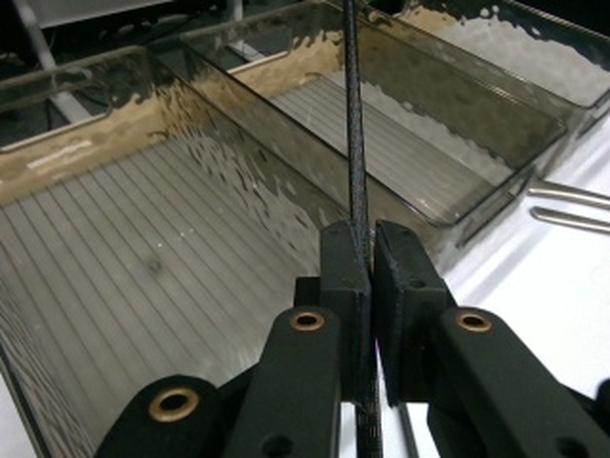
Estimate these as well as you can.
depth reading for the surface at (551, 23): 41.1 cm
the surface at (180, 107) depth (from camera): 31.3 cm
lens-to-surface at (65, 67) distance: 28.8 cm
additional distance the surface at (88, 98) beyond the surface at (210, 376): 7.7 cm
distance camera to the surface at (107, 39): 182.8 cm
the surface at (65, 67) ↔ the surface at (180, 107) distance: 7.6 cm
